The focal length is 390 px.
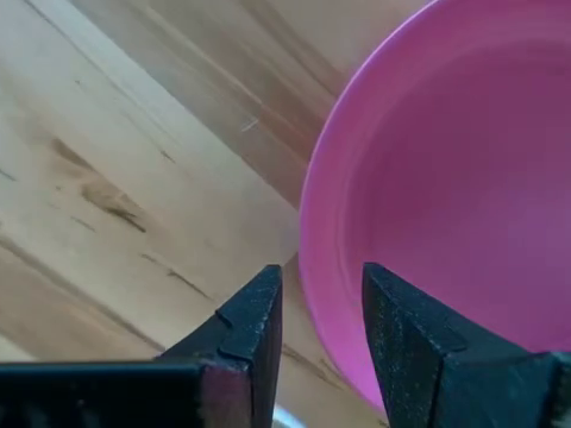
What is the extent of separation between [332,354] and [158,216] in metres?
0.093

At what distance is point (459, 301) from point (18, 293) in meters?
0.200

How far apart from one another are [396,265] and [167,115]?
4.65 inches

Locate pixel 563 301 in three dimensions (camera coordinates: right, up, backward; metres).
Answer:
(0.131, -0.041, -0.179)

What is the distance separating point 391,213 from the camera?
6.59 inches

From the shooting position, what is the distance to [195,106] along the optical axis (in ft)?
0.518

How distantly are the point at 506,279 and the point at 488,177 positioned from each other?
0.050 metres

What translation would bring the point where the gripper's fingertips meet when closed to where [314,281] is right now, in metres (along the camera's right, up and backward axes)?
(0.001, -0.008, -0.042)

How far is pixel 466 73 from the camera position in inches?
6.02

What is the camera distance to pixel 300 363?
186 millimetres

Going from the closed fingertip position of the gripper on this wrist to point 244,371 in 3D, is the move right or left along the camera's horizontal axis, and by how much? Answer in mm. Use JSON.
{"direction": "left", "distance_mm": 17}

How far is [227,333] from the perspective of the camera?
0.066 meters

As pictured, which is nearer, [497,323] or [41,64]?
[41,64]

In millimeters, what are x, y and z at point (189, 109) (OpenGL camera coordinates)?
(-39, 43, -158)

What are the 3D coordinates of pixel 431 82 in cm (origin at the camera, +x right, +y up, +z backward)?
(5.8, 5.2, -15.2)

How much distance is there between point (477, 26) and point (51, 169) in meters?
0.177

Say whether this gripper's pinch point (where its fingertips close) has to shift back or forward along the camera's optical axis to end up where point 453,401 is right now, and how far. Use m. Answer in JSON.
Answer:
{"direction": "back", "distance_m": 0.051}

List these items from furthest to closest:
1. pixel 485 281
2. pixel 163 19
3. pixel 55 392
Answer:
pixel 485 281 > pixel 163 19 > pixel 55 392

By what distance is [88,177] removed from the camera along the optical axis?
16.1 centimetres

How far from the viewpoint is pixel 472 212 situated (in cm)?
17.0

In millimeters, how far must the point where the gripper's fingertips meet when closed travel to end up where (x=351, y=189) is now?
59

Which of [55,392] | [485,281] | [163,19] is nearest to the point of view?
[55,392]

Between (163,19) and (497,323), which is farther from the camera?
(497,323)

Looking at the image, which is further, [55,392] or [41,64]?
[41,64]

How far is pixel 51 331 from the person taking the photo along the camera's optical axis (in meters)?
0.174

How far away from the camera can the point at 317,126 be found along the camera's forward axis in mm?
163

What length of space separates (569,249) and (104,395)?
203 millimetres
